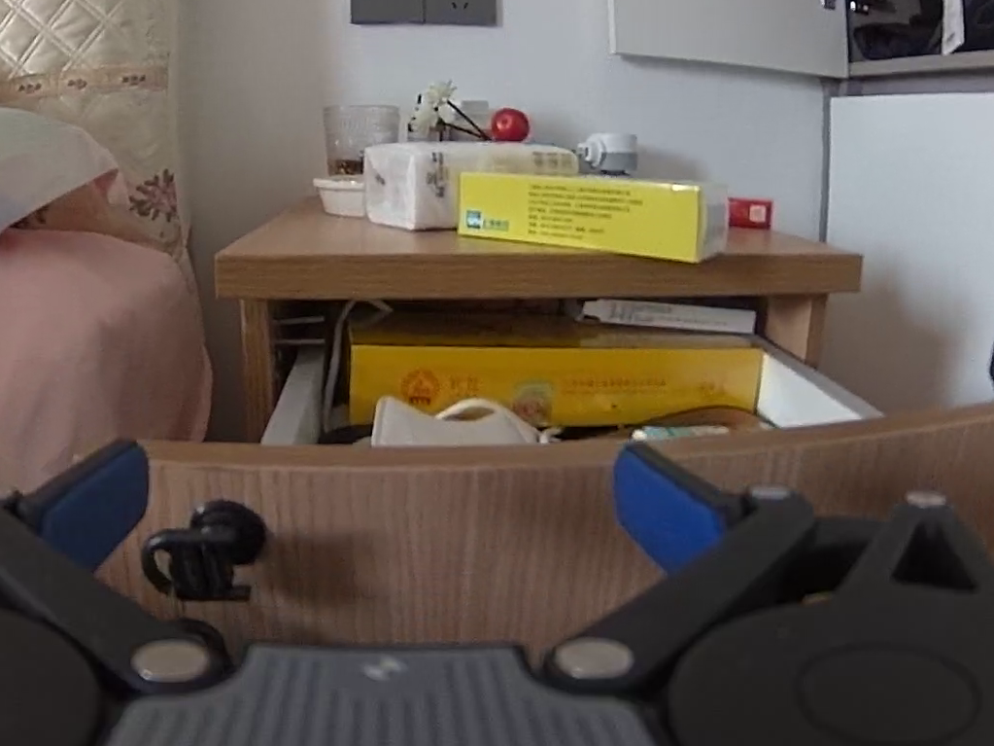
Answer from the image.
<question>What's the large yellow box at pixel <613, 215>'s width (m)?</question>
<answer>Something like 0.041 m.</answer>
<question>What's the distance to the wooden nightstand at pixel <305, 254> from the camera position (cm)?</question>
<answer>Close to 39.0 cm.</answer>
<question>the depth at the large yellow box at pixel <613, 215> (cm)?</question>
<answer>It's about 38.4 cm away.</answer>
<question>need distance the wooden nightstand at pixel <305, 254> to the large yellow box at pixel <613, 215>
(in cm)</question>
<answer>That's roughly 17.1 cm.</answer>
